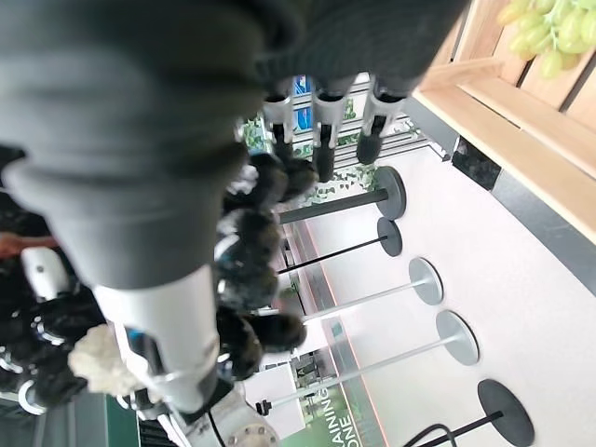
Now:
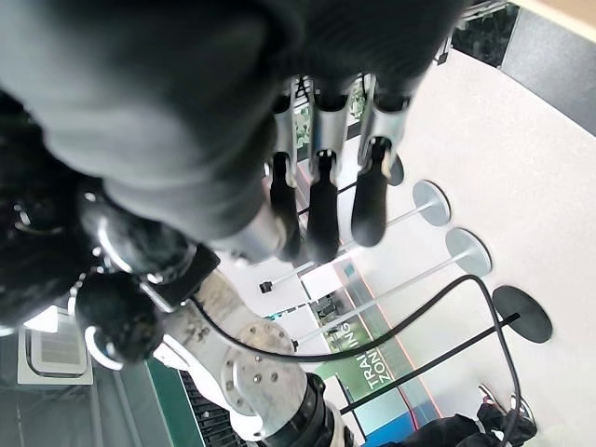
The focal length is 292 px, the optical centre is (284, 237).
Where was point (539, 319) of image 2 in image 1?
[522, 422]
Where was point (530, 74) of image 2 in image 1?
[515, 203]
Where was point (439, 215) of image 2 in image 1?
[431, 294]
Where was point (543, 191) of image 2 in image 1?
[531, 292]
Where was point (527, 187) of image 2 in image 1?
[517, 286]
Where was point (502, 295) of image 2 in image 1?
[487, 389]
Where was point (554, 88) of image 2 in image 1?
[535, 220]
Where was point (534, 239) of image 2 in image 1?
[520, 338]
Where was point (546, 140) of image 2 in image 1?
[536, 245]
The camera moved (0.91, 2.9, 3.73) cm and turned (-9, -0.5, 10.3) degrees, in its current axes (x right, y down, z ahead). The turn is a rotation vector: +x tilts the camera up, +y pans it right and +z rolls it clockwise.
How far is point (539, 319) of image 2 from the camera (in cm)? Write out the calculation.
Same point in image 1: (522, 422)
Lens distortion: small
Corrected for the turn = (522, 422) rotated by (9, 0.5, -10.3) degrees = (533, 323)
Disparity in x = 533 − 539 = -6 px, too small to triangulate
Estimated depth ≈ 116.8 cm
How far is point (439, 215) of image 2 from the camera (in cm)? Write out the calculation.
Same point in image 1: (431, 294)
Lens distortion: small
Corrected for the turn = (431, 294) rotated by (9, 0.5, -10.3) degrees = (436, 221)
Disparity in y = 221 − 215 = 6 px, too small to triangulate
Estimated depth ≈ 152.6 cm
